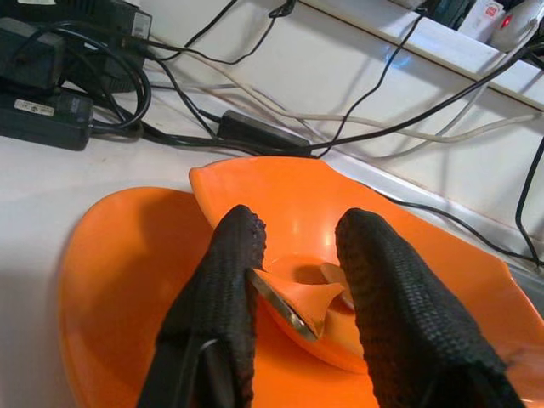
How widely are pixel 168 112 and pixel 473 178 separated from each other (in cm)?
46.0

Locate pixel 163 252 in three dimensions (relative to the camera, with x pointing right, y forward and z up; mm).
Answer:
(-60, 184, -24)

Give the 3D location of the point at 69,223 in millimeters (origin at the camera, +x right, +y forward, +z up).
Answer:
(-122, 200, -10)

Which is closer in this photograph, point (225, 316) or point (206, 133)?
point (225, 316)

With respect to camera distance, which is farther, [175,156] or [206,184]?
[175,156]

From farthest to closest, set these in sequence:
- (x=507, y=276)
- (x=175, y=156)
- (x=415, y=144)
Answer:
1. (x=415, y=144)
2. (x=175, y=156)
3. (x=507, y=276)

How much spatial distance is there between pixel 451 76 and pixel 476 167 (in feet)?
0.47

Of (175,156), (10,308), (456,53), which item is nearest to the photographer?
(10,308)

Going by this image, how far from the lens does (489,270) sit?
0.754 feet

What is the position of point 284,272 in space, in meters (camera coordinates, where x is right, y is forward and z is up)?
(0.006, 0.217, -0.041)

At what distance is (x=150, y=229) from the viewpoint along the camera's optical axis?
0.625 feet

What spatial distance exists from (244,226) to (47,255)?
13.6cm

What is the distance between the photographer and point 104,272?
154 millimetres

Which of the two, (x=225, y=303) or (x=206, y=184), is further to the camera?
(x=206, y=184)

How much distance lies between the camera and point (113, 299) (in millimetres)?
147

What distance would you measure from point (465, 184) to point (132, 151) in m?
0.47

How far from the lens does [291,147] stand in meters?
0.47

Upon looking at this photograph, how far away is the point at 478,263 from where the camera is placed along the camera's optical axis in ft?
0.78

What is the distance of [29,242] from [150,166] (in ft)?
0.48

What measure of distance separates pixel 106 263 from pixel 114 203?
0.04 m

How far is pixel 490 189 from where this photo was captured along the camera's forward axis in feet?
1.71

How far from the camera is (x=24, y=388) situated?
11.6cm

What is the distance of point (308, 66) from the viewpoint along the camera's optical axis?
0.48 meters
